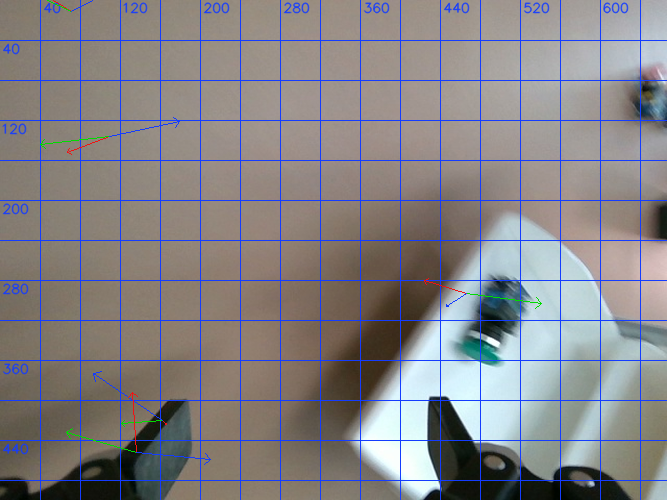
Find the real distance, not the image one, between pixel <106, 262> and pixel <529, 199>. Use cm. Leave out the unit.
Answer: 49.8
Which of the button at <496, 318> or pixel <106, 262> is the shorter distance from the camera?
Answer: pixel <106, 262>
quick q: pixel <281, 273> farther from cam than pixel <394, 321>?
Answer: No
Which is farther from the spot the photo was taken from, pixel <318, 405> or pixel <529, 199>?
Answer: pixel <529, 199>
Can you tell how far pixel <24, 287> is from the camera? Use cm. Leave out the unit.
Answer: 24.6
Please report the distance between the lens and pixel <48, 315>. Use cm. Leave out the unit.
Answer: 25.6
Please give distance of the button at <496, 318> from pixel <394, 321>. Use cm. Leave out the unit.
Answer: 10.6
